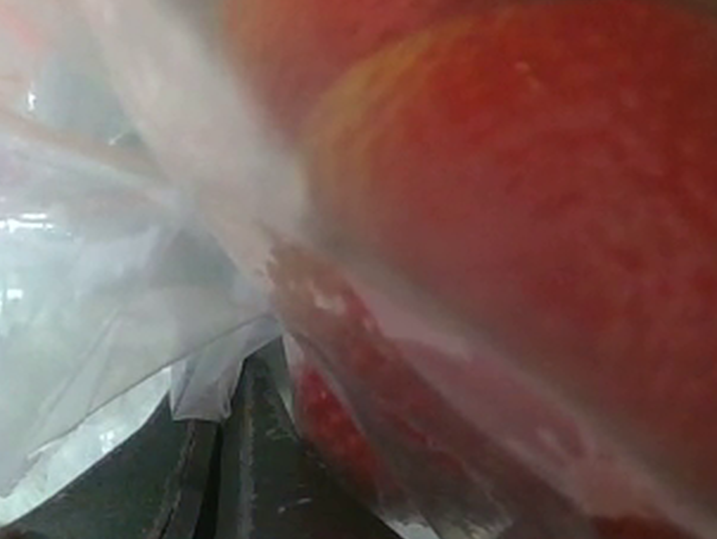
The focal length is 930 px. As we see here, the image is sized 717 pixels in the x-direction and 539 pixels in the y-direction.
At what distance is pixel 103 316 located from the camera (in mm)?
151

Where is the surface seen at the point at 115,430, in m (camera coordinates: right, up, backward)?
(-0.046, -0.030, -0.172)

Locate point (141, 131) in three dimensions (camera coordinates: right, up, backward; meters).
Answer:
(-0.032, 0.021, -0.136)

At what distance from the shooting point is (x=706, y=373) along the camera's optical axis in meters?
0.095

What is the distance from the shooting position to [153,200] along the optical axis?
0.455ft

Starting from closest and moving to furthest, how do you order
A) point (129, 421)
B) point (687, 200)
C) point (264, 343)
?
1. point (687, 200)
2. point (264, 343)
3. point (129, 421)

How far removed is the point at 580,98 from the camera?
9.6 centimetres

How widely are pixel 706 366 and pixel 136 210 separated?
0.084 m

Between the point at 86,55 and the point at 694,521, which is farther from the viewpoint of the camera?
the point at 86,55

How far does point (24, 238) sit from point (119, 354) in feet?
0.082

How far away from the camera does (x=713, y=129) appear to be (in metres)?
0.091

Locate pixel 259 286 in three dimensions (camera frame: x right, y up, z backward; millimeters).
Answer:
(-14, -2, -130)

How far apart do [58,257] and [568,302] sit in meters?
0.089

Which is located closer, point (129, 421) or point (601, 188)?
point (601, 188)

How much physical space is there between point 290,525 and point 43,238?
0.284ft

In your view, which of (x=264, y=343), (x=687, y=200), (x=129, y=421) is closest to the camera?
(x=687, y=200)

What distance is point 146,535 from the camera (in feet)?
0.253

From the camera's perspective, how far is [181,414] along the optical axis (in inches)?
4.43

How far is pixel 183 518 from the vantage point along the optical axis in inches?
3.23

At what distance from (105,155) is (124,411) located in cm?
5.3

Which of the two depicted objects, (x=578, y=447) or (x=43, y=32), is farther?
(x=43, y=32)

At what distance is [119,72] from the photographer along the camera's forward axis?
13.4 centimetres

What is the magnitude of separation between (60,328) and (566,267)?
0.310 ft
